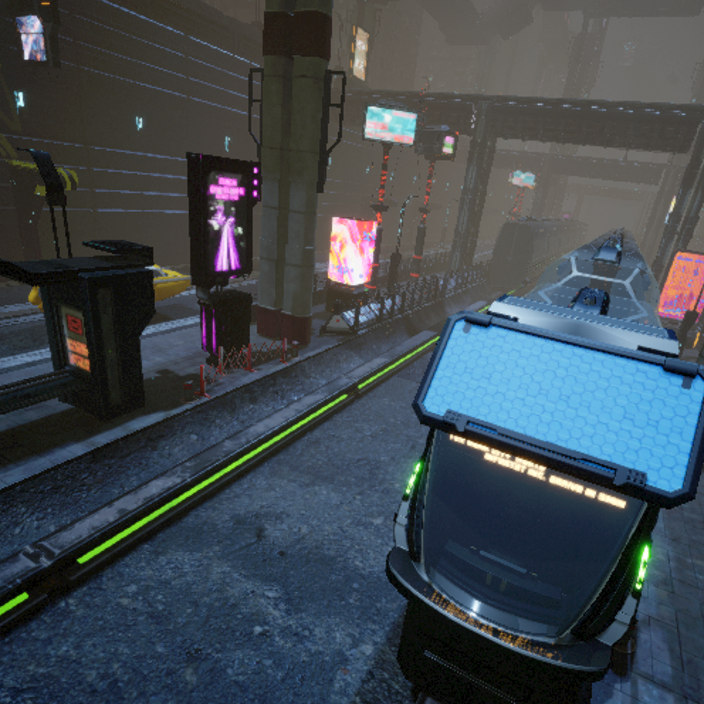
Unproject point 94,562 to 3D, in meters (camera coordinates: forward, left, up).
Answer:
(8.17, 4.57, -3.78)

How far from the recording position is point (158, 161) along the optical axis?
26.0 m

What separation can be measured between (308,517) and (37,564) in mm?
4848

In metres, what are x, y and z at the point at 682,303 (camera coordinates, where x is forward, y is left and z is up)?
(32.75, -24.71, 3.60)

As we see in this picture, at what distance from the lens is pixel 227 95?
1138 inches

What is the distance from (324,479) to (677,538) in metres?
7.91

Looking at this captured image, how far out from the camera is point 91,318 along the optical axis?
10.1 m

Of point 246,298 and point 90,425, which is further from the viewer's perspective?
point 246,298

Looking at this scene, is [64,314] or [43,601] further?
[64,314]

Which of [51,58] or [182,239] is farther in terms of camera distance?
[182,239]

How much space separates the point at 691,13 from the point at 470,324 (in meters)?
69.8

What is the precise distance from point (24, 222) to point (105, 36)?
9.33m

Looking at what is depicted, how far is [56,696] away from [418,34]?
3102 inches

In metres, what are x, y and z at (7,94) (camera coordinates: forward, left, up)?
(19.97, 13.80, 10.29)

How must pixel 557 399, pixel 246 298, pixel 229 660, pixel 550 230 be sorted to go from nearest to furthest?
pixel 557 399 < pixel 229 660 < pixel 246 298 < pixel 550 230

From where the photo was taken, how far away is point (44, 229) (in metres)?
22.2

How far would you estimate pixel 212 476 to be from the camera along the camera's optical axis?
10.7 meters

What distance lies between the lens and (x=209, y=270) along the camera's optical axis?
44.0 ft

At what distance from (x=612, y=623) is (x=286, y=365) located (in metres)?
12.2

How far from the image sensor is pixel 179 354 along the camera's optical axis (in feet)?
50.6

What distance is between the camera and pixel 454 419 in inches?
177

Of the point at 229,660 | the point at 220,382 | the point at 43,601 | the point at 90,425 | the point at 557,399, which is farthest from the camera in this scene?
the point at 220,382

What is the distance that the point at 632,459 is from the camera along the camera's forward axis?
12.6 ft
